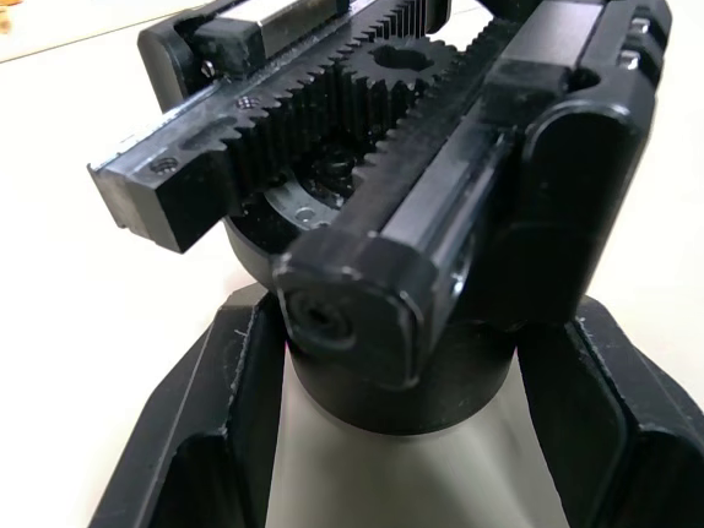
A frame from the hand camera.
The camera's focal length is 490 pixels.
Q1. Is the surface at <271, 112> or is the surface at <409, 515> the farther one from the camera?
1: the surface at <271, 112> 2: the surface at <409, 515>
A1. 2

Q2. Is the surface at <315, 395> or is the surface at <558, 333> the farther one from the camera?
1: the surface at <315, 395> 2: the surface at <558, 333>
A2. 1

Q3. What is the distance between the camera and the surface at <253, 208>?
A3. 3 inches

Q4. What depth would a depth sensor at the camera report for the surface at <413, 26>?
1: 3 inches 2: 11 inches 3: 6 inches
A4. 1

Q5. What depth would a depth sensor at the camera report for the surface at <539, 379>?
1: 3 inches 2: 7 inches 3: 15 inches 4: 1 inch
A5. 1

